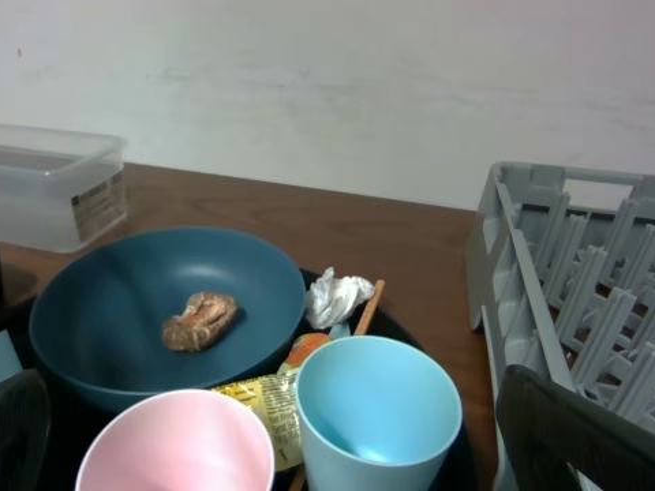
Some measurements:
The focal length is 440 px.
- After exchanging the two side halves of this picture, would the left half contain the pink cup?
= no
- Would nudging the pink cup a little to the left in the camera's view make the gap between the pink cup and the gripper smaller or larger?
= larger
